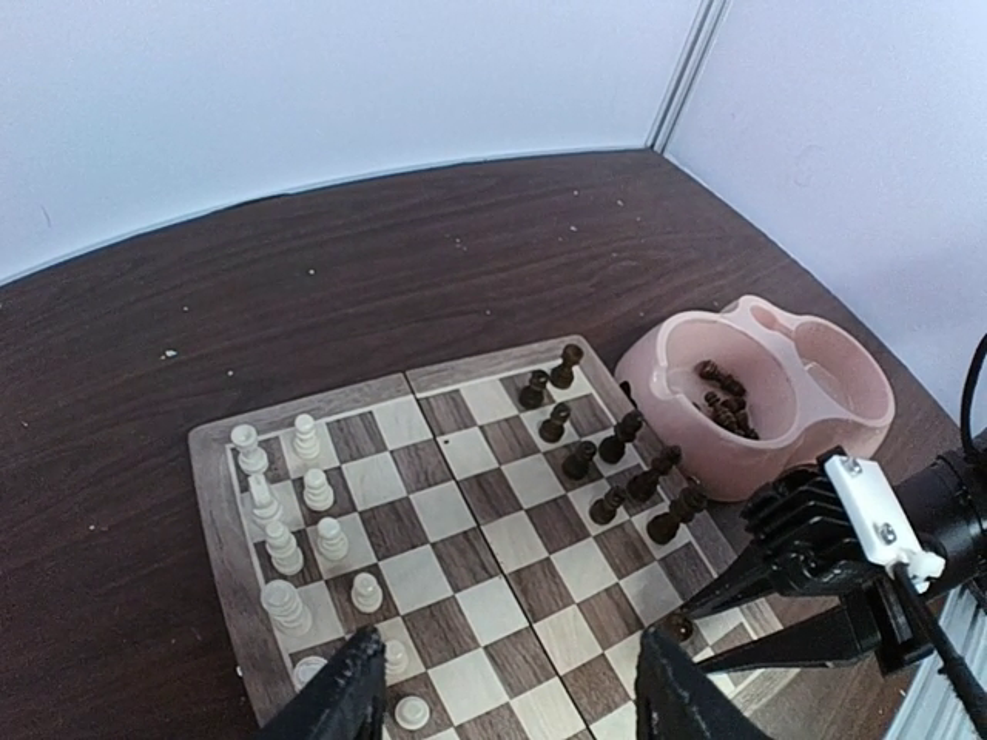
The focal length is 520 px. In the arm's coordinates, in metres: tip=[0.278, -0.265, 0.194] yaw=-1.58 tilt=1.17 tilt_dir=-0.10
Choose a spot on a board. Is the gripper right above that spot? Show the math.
Board: pixel (518, 605)
Going straight down, the gripper lands at: (440, 720)
Error right in the picture ≈ 0.037 m
Error up in the picture ≈ 0.063 m
Picture right, in the arm's axes = (cos(yaw), sin(yaw)) = (cos(-1.58), sin(-1.58)) = (-0.009, -1.000)
Picture up, in the arm's axes = (-sin(yaw), cos(yaw)) = (1.000, -0.009)
Move = error right × picture right + error up × picture up = 0.037 × (-0.009, -1.000) + 0.063 × (1.000, -0.009) = (0.063, -0.038) m
New position = tip + move = (0.278, -0.265) + (0.063, -0.038) = (0.341, -0.303) m
Distance to move = √(0.063² + (-0.038)²) = 0.074 m
Lined up (within 0.02 m)? 0.074 ≥ 0.02, so no
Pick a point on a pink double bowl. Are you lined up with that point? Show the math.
Pink double bowl: pixel (821, 393)
Going straight down, the gripper lands at: (440, 720)
Error right in the picture ≈ 0.291 m
Error up in the picture ≈ 0.230 m
Picture right, in the arm's axes = (cos(yaw), sin(yaw)) = (cos(-1.58), sin(-1.58)) = (-0.009, -1.000)
Picture up, in the arm's axes = (-sin(yaw), cos(yaw)) = (1.000, -0.009)
Move = error right × picture right + error up × picture up = 0.291 × (-0.009, -1.000) + 0.230 × (1.000, -0.009) = (0.227, -0.293) m
New position = tip + move = (0.278, -0.265) + (0.227, -0.293) = (0.505, -0.558) m
Distance to move = √(0.227² + (-0.293)²) = 0.371 m
Lined up (within 0.02 m)? 0.371 ≥ 0.02, so no
